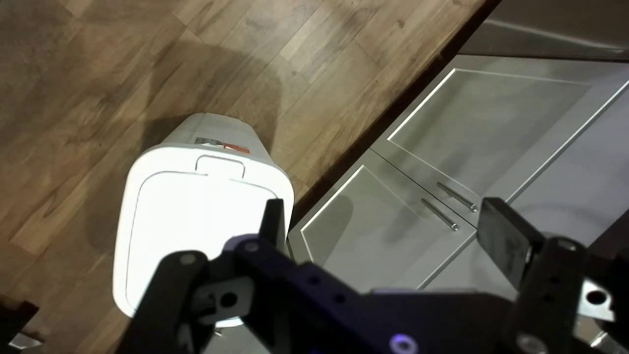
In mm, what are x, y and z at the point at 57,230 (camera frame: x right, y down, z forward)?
(-867, 175, 1209)

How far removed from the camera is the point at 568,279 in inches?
3.66

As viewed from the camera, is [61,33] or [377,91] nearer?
[61,33]

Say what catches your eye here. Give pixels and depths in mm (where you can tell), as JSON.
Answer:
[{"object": "white bin", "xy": [223, 129]}, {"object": "lid", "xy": [191, 226], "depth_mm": 690}, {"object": "red-orange label", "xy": [235, 148]}]

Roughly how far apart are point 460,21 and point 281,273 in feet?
4.596

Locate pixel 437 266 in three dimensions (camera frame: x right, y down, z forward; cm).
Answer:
(23.3, 16.9, 69.3)

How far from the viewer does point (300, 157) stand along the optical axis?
4.299 ft

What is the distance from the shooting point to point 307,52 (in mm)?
1191

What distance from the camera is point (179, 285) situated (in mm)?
95

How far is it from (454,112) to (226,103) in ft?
2.327

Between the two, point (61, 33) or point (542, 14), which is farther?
point (61, 33)

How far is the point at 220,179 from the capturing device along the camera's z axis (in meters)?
0.672

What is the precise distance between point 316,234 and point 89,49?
0.863 meters

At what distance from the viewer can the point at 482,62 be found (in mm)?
1026

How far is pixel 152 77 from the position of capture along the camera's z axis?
111.6 centimetres

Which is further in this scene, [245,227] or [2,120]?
[2,120]

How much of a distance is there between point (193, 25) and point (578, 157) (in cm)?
103.7

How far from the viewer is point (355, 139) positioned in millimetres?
1331
